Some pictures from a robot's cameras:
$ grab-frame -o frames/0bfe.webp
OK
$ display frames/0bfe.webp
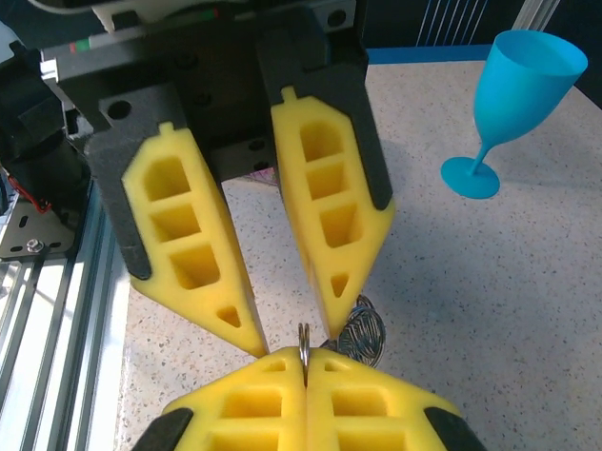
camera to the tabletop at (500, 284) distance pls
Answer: 379 mm
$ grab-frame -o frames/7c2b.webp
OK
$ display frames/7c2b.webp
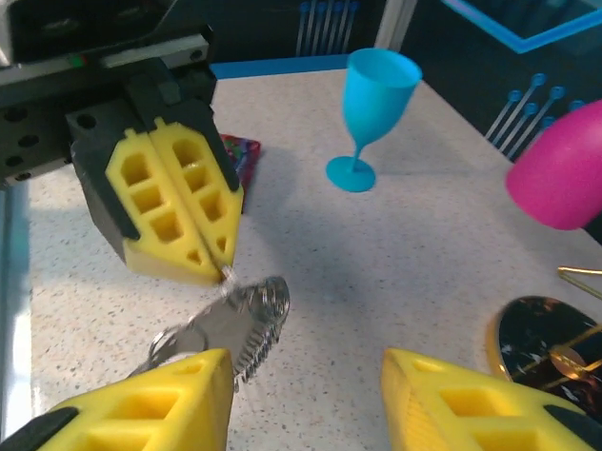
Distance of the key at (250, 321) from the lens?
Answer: 155 mm
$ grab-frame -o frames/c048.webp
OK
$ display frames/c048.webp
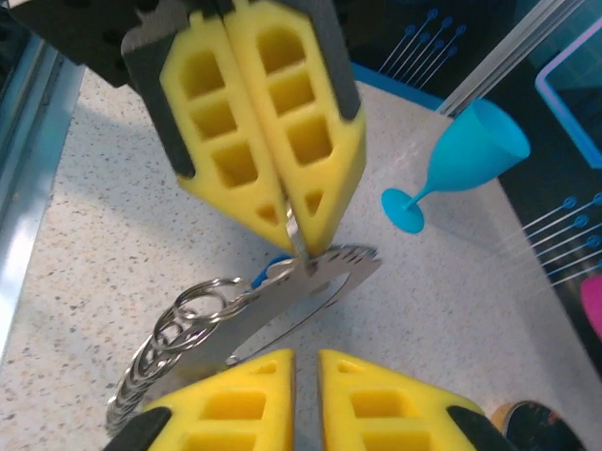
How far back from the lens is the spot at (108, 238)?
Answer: 307 mm
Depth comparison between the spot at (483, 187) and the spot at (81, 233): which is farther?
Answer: the spot at (483, 187)
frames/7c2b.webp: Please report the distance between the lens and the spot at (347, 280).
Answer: 427 mm
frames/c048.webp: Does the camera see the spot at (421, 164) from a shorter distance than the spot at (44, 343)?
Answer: no
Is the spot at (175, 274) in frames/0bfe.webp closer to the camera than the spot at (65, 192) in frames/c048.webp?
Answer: yes
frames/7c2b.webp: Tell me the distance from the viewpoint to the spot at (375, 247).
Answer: 465 mm
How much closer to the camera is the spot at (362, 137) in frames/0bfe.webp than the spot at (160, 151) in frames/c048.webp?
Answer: 280 mm
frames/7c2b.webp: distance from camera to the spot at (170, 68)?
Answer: 160 mm
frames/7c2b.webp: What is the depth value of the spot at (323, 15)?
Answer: 733 mm
